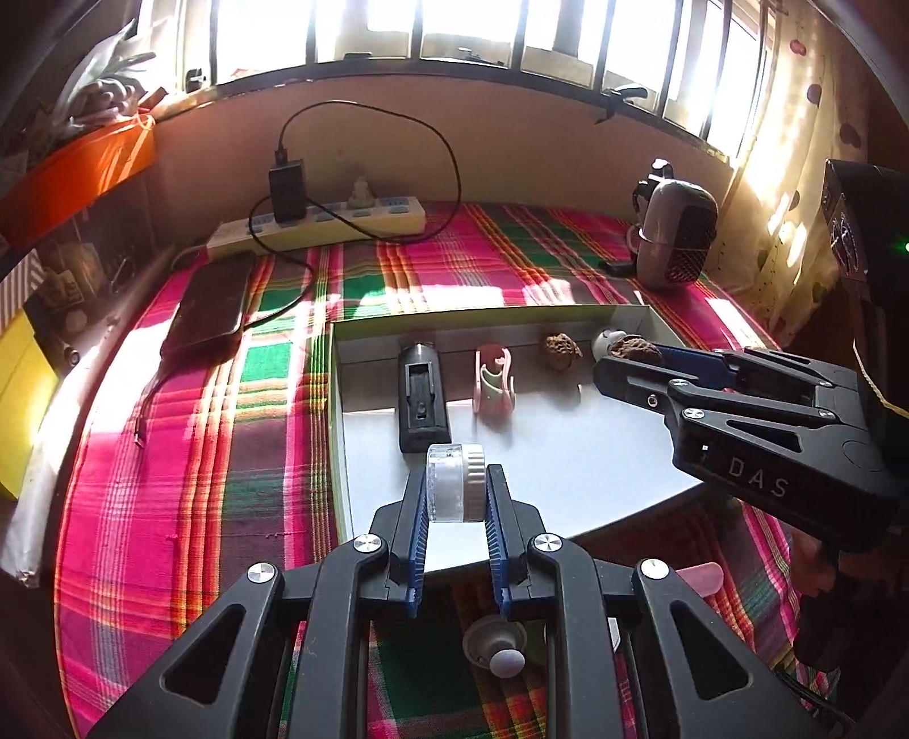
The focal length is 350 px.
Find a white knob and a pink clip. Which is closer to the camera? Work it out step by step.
White knob: at (506, 663), depth ≈ 9.4 cm
Pink clip: at (493, 383), depth ≈ 20.9 cm
Depths: 9.4 < 20.9
Closer: white knob
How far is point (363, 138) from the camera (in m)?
0.372
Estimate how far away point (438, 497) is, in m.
0.105
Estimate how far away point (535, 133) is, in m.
0.408
